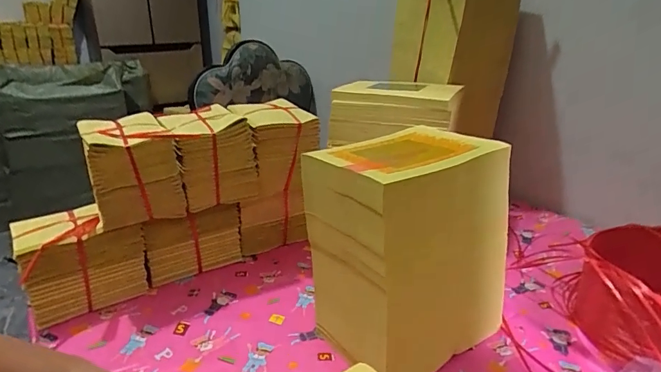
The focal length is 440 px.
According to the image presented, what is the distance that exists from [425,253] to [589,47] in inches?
33.42

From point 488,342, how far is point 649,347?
0.19 metres

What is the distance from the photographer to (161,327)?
0.66 metres

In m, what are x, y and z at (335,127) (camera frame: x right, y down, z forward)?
(0.011, -0.120, 0.897)

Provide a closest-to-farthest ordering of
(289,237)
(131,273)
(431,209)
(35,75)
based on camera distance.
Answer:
(431,209)
(131,273)
(289,237)
(35,75)

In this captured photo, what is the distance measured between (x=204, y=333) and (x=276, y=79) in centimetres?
112.9

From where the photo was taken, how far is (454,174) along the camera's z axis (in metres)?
0.51

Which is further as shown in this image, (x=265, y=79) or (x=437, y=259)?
(x=265, y=79)

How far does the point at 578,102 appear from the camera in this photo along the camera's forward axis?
4.077 ft

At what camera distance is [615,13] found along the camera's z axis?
3.153 ft

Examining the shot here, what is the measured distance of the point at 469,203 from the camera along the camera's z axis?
1.730 feet

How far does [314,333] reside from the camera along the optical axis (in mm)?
645

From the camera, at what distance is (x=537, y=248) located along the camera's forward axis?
0.83 m

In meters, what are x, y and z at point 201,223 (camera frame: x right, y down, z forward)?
(-0.221, 0.064, 0.756)

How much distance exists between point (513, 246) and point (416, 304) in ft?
1.28

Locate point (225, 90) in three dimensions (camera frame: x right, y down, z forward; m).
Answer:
(-0.346, -0.314, 1.452)

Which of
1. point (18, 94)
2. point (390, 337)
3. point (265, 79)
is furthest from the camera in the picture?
point (18, 94)

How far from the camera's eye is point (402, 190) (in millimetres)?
475

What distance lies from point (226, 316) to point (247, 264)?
0.477 feet

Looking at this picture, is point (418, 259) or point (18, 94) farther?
point (18, 94)

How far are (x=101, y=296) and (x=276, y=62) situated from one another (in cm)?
103.0

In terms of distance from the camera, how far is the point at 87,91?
6.586 ft

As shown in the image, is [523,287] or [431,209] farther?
[523,287]
